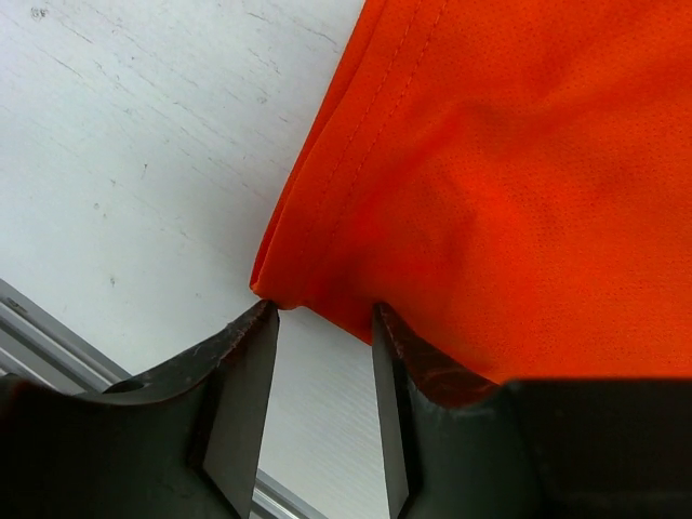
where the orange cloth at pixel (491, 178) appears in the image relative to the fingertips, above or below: Above.
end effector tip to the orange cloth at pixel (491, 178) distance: 7.0 centimeters.
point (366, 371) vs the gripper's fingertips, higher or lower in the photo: Lower.
